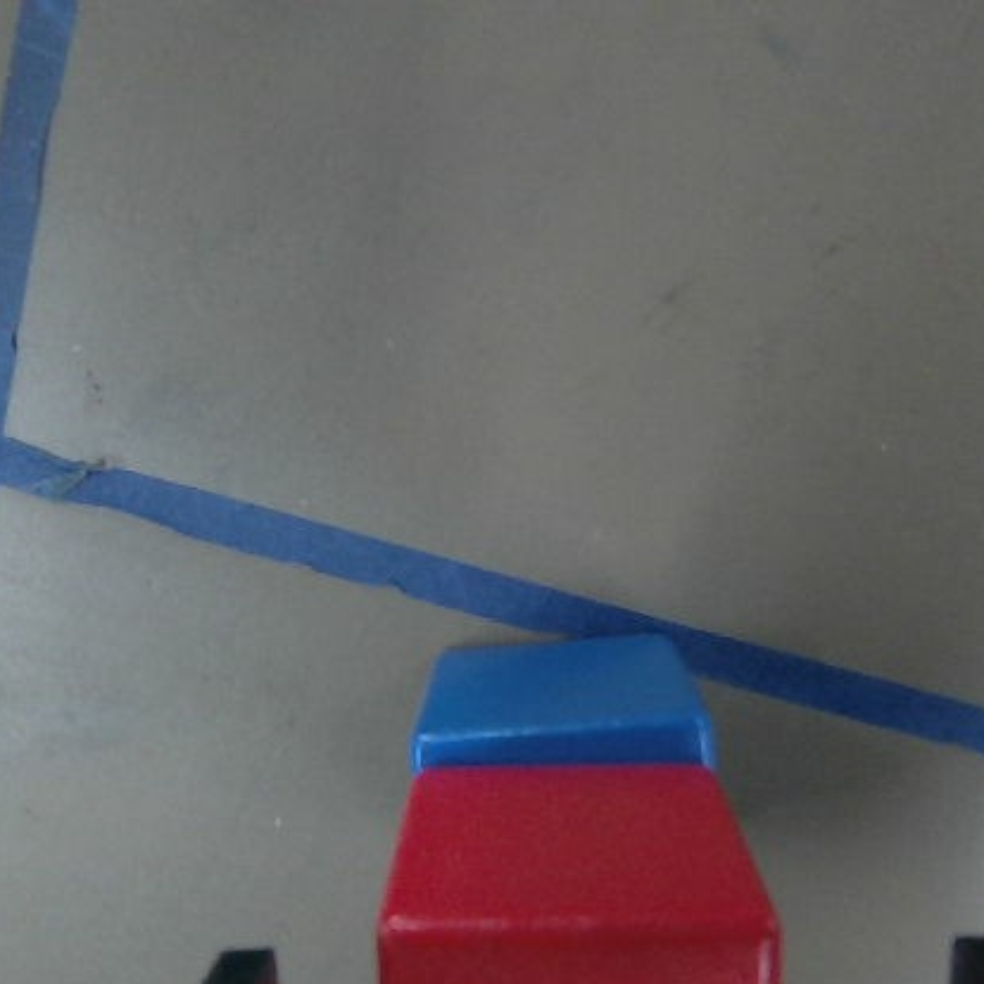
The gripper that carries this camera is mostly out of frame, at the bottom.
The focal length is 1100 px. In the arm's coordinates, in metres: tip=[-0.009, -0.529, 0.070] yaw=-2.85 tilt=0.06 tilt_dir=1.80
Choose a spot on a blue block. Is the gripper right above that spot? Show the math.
Blue block: pixel (562, 709)
Where the gripper would land: (609, 975)
Error right in the picture ≈ -0.006 m
Error up in the picture ≈ 0.031 m
Picture right, in the arm's axes = (cos(yaw), sin(yaw)) = (cos(-2.85), sin(-2.85)) = (-0.958, -0.287)
Picture up, in the arm's axes = (-sin(yaw), cos(yaw)) = (0.287, -0.958)
Move = error right * picture right + error up * picture up = -0.006 * (-0.958, -0.287) + 0.031 * (0.287, -0.958) = (0.015, -0.028) m
Goal = tip + move = (-0.009, -0.529) + (0.015, -0.028) = (0.006, -0.557) m
Length of the move = sqrt(0.015^2 + (-0.028)^2) = 0.032 m
Lined up (within 0.02 m)? 0.032 >= 0.02, so no
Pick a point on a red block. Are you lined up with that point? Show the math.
Red block: pixel (581, 949)
Where the gripper would land: (609, 975)
Error right in the picture ≈ -0.006 m
Error up in the picture ≈ 0.016 m
Picture right, in the arm's axes = (cos(yaw), sin(yaw)) = (cos(-2.85), sin(-2.85)) = (-0.958, -0.287)
Picture up, in the arm's axes = (-sin(yaw), cos(yaw)) = (0.287, -0.958)
Move = error right * picture right + error up * picture up = -0.006 * (-0.958, -0.287) + 0.016 * (0.287, -0.958) = (0.010, -0.014) m
Goal = tip + move = (-0.009, -0.529) + (0.010, -0.014) = (0.001, -0.543) m
Length of the move = sqrt(0.010^2 + (-0.014)^2) = 0.017 m
Lined up (within 0.02 m)? 0.017 < 0.02, so yes
